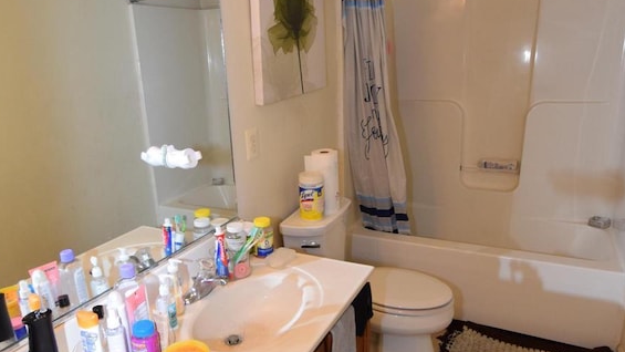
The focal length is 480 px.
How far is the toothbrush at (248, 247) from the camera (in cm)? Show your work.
Edge pixels: (259, 228), (235, 264)
Real size parallel to the image plane ≈ 14.2 cm
Size in the image = √((259 - 235)² + (264 - 228)²) = 43 px
Depth = focal length · real size / size in the image = 480 · 14.2 / 43 = 158.5 cm
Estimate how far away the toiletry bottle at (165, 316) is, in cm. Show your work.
Edge pixels: (160, 283), (167, 347)
Real size parallel to the image plane ≈ 16.2 cm
Size in the image = √((167 - 160)² + (347 - 283)²) = 64 px
Depth = focal length · real size / size in the image = 480 · 16.2 / 64 = 121.5 cm
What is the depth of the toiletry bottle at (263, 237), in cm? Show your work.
Edge pixels: (262, 216), (265, 257)
Real size parallel to the image plane ≈ 14.4 cm
Size in the image = √((265 - 262)² + (257 - 216)²) = 41 px
Depth = focal length · real size / size in the image = 480 · 14.4 / 41 = 168.6 cm
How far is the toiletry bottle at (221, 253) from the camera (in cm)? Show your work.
Edge pixels: (218, 226), (223, 279)
Real size parallel to the image plane ≈ 16.8 cm
Size in the image = √((223 - 218)² + (279 - 226)²) = 53 px
Depth = focal length · real size / size in the image = 480 · 16.8 / 53 = 152.2 cm
